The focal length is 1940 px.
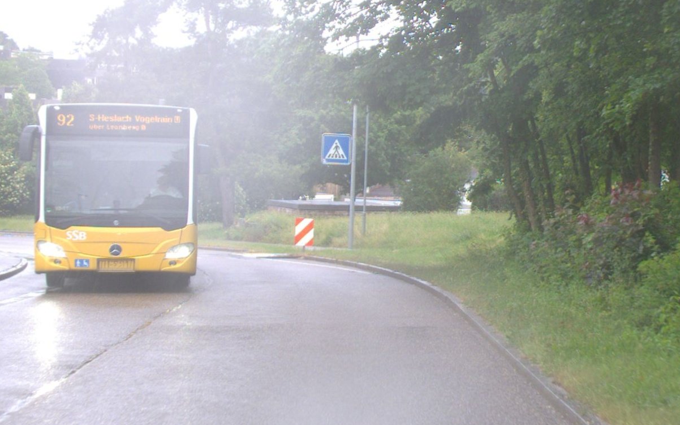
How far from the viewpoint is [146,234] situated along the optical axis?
3091 cm

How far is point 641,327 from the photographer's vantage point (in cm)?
1885

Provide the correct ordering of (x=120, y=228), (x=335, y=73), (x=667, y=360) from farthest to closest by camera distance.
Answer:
(x=335, y=73) > (x=120, y=228) > (x=667, y=360)

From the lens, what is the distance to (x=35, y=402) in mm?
13882

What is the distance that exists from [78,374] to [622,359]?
14.6 feet

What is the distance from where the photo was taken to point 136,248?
30.8m

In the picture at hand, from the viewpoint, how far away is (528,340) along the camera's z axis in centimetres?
1825

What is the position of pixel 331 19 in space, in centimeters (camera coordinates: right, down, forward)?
(-15, -353, 3573)

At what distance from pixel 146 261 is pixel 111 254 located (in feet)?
1.88

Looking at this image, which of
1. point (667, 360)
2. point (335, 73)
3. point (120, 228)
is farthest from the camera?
point (335, 73)

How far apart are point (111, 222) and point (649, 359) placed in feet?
54.1

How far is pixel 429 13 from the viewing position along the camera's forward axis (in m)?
34.6

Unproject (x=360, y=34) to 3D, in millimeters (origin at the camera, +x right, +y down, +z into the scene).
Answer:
(370, -3213, 35255)

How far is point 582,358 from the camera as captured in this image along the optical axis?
15.8m

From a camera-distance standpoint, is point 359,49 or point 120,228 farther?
point 359,49

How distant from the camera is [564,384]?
1432 cm

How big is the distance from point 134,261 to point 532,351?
1437 cm

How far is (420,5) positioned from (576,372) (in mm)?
27335

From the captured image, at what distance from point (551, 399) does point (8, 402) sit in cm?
393

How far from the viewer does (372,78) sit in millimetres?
34833

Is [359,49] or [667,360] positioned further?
[359,49]

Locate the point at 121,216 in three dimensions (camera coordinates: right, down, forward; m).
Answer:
(-3.46, 0.06, 30.83)
